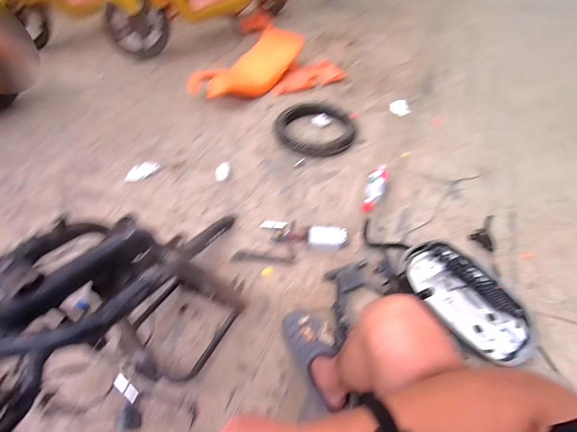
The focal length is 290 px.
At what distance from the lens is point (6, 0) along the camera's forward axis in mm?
1754

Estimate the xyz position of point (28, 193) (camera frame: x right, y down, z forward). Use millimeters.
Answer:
(-1018, -90, 1153)

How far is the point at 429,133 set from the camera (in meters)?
1.322

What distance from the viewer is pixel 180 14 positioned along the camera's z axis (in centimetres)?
179.6

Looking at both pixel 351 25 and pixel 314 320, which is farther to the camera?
pixel 351 25

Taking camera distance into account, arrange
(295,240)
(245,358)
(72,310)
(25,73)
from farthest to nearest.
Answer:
(25,73) > (295,240) > (245,358) > (72,310)

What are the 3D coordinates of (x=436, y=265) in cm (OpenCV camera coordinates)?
(44.0, 14.8, 87.6)

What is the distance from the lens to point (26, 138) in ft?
4.813

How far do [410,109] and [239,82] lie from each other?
2.769 feet

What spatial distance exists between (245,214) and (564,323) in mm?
999

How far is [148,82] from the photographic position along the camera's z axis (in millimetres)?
1779

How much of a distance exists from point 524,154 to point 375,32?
1.249 m

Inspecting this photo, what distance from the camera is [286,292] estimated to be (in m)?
0.849

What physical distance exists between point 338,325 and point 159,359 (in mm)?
466

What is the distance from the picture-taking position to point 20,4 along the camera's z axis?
1779mm

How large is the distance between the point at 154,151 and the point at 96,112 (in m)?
0.655

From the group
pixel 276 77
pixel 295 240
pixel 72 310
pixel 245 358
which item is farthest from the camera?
pixel 276 77

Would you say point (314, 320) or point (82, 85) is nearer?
point (314, 320)

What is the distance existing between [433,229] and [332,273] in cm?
44.0

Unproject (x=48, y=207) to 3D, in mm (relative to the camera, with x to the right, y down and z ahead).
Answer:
(-896, -33, 1099)

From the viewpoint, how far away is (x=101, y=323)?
356mm

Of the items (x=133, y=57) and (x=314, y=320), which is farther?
(x=133, y=57)

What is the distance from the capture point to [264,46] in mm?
1482
